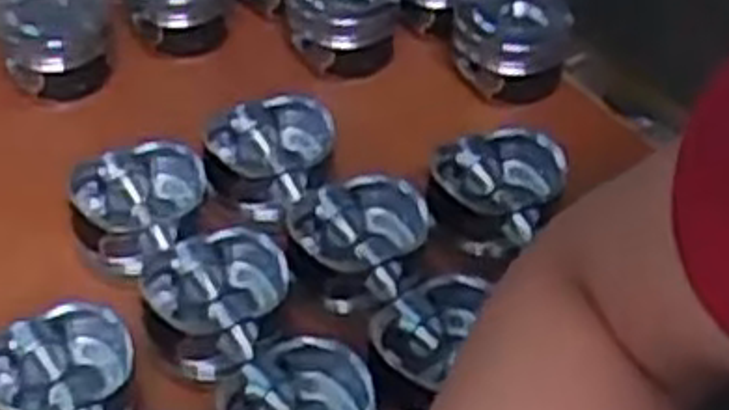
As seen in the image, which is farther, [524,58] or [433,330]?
[524,58]

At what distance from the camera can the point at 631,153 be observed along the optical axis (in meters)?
0.930

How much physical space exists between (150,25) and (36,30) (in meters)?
0.088

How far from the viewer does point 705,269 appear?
1.139ft

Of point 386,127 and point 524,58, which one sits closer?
point 524,58

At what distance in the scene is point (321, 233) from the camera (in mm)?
775

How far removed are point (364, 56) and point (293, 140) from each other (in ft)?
0.373

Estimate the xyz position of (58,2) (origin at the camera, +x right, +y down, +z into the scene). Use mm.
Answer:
(-217, -143, 882)

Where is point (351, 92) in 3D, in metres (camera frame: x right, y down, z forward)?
(-0.010, -0.085, 0.951)

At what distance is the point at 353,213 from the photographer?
77.5 cm

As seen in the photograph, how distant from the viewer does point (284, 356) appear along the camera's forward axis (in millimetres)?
686

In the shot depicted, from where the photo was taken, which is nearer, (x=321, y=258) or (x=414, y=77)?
(x=321, y=258)

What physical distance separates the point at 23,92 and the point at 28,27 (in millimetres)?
48

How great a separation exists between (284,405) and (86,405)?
0.351 feet

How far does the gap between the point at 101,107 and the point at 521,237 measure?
0.326 m

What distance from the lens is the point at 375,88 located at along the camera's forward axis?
963 mm

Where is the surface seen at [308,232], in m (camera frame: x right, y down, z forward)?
(-0.035, 0.017, 0.771)

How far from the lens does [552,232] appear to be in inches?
17.00

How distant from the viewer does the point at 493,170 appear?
2.684 feet

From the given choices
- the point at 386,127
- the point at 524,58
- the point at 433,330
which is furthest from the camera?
the point at 386,127

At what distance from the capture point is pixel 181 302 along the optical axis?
73.4 cm

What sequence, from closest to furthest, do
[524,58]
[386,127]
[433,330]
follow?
1. [433,330]
2. [524,58]
3. [386,127]

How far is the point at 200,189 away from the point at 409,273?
0.475 ft
